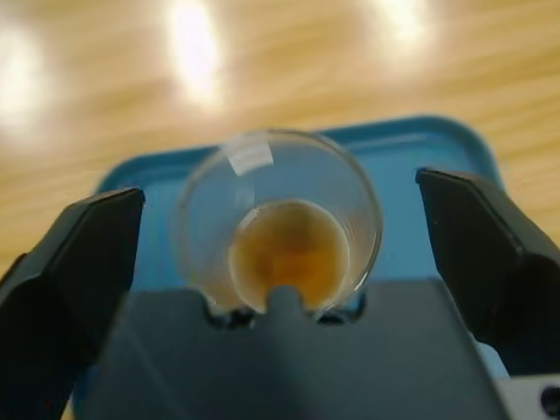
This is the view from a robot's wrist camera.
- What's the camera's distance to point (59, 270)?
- That's 7.4 centimetres.
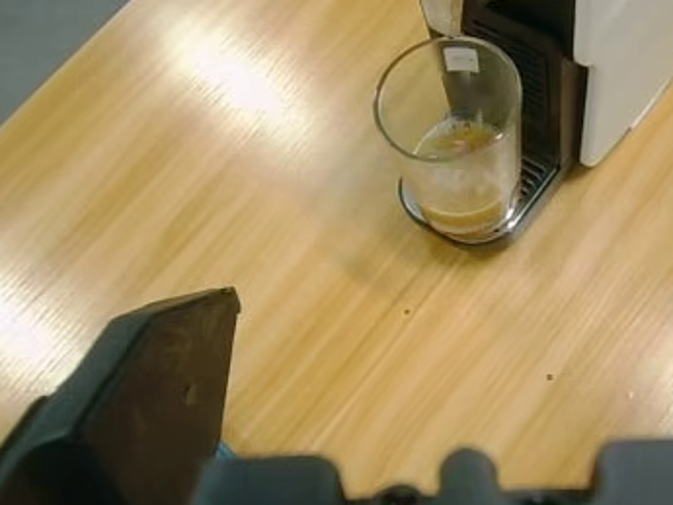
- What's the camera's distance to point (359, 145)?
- That's 42.2 centimetres.
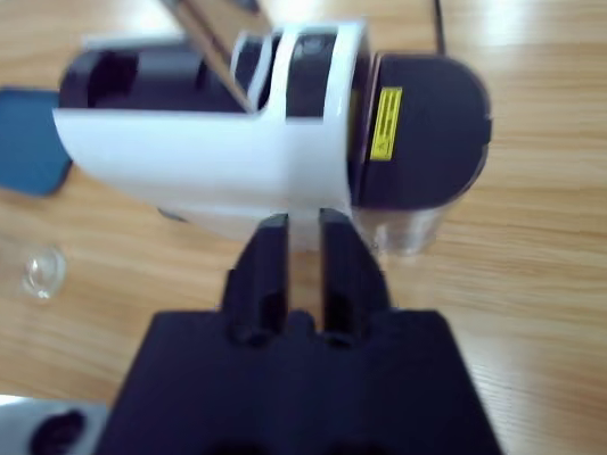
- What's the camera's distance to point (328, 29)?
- That's 17.1 centimetres.
